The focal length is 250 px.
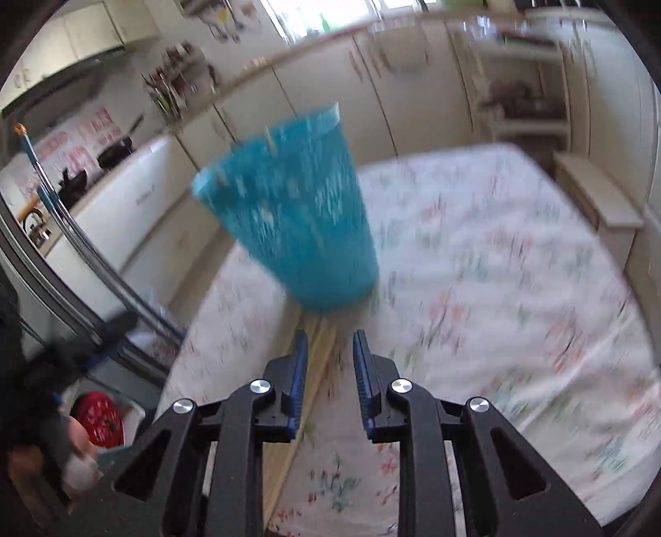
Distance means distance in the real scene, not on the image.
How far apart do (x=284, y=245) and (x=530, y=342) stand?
205 millimetres

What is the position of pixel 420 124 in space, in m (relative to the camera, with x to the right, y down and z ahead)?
(0.378, -0.636, 0.882)

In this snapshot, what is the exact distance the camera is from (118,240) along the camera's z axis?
2.715 feet

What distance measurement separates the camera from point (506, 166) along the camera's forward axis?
29.0 cm

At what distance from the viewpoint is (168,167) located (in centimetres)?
106.5

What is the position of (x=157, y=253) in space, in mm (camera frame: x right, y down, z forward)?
(-866, -114, 1053)

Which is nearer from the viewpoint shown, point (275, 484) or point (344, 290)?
point (275, 484)

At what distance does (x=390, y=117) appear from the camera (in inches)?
35.09

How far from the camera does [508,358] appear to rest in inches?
5.82

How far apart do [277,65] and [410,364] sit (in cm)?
116.9

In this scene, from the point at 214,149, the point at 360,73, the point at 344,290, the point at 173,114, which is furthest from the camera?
the point at 173,114

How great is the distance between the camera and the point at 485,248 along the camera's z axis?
0.22 metres

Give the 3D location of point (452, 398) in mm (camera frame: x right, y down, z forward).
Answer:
(86, 86, 150)

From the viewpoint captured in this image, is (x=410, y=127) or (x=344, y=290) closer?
(x=344, y=290)

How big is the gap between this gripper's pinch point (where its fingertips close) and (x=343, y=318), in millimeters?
112

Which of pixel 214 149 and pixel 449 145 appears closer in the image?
pixel 449 145

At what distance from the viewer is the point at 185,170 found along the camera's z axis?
117.7cm

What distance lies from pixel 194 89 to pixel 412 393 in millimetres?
1946

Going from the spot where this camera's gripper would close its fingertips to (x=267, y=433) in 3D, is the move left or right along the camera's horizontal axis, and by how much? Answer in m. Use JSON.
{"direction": "left", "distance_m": 0.020}

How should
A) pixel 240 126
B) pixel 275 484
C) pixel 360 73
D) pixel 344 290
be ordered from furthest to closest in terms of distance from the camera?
pixel 240 126 > pixel 360 73 > pixel 344 290 > pixel 275 484

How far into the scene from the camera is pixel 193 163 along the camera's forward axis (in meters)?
1.23

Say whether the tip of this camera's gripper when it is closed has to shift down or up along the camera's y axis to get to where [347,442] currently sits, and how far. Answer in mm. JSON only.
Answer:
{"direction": "down", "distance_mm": 84}

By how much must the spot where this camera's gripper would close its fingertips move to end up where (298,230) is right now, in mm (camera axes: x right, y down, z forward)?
(-24, -69, 48)

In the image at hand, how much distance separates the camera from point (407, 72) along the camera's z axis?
71.6cm

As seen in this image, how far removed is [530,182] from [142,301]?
873 mm

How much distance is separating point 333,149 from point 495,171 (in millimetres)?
281

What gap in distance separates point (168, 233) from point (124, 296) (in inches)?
29.28
